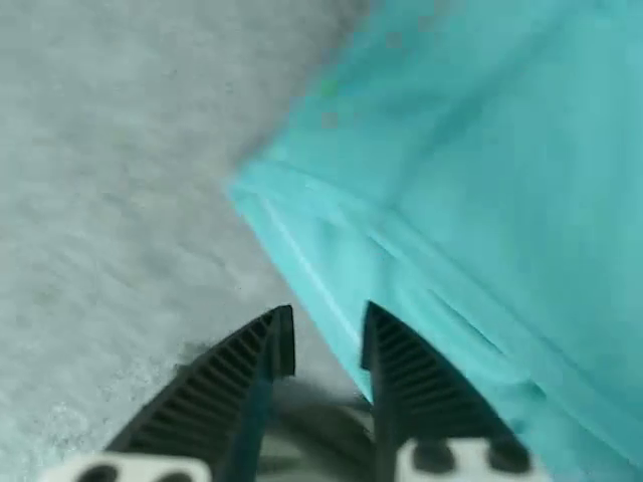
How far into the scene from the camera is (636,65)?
198 mm

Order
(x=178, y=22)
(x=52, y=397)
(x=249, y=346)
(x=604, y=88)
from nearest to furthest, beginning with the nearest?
(x=249, y=346) → (x=604, y=88) → (x=178, y=22) → (x=52, y=397)

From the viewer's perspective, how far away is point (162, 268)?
0.255 m

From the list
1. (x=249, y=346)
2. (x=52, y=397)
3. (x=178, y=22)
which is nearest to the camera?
(x=249, y=346)

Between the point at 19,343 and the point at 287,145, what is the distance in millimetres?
208

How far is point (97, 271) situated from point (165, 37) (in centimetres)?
13.5

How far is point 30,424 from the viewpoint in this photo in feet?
0.944

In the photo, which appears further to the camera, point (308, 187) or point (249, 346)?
point (308, 187)

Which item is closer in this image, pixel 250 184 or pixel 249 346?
pixel 249 346

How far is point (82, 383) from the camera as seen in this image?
27.6 cm

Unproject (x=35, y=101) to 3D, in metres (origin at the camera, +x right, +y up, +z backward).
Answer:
(-0.160, 0.079, -0.255)

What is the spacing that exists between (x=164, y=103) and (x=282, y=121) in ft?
0.215

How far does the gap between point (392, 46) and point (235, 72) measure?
80 mm

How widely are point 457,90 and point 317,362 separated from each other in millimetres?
155

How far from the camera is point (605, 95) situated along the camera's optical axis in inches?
7.98

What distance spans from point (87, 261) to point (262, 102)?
5.39 inches

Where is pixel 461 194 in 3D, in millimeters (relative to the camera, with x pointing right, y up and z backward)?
(68, 23, -216)

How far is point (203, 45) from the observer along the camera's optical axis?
9.21 inches

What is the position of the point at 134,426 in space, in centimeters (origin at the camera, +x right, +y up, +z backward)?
(-3.4, -3.4, -8.4)

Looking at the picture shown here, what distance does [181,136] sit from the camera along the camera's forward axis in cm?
24.3

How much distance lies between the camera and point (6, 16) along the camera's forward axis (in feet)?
0.827

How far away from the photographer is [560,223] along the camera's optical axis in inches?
8.33

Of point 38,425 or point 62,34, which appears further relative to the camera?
point 38,425
